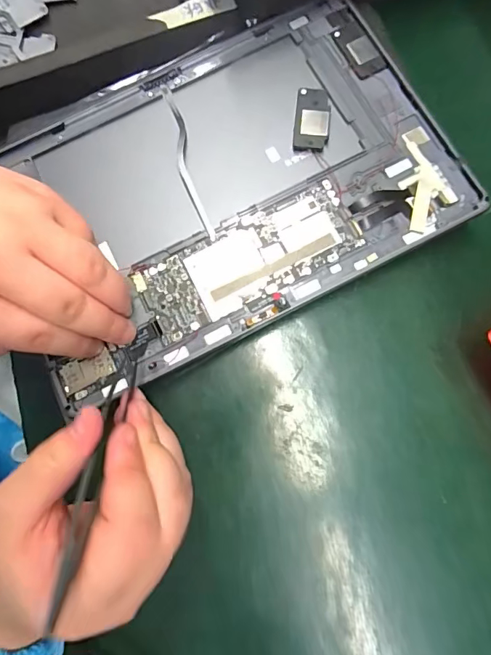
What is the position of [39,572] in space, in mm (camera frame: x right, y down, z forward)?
(-76, 89, 168)

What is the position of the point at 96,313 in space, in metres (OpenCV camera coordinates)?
(-0.071, -0.007, 0.209)

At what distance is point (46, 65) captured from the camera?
0.828 ft

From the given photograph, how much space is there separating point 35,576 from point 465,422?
218 mm

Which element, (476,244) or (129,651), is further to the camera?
(476,244)

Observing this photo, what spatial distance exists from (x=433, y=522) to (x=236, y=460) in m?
0.107

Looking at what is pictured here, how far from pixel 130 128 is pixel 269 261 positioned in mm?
123

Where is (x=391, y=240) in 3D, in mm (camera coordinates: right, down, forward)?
(81, -49, 244)

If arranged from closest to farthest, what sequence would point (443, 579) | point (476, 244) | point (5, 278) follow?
point (5, 278) → point (443, 579) → point (476, 244)

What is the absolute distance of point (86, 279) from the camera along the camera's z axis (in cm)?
19.8

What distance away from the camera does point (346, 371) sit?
25.8 centimetres

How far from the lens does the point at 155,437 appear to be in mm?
195

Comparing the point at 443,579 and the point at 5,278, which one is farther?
the point at 443,579

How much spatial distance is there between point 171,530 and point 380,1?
1.090 feet

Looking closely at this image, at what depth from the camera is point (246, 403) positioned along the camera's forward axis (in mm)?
260

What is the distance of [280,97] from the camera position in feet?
0.841

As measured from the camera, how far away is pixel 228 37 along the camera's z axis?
257 millimetres

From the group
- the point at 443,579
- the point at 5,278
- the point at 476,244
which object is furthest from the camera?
the point at 476,244

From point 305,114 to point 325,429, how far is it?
18.3 cm

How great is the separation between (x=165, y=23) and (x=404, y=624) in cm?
35.5

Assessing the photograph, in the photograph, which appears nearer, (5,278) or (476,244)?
(5,278)

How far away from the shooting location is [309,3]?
25.6cm

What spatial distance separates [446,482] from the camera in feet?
0.812
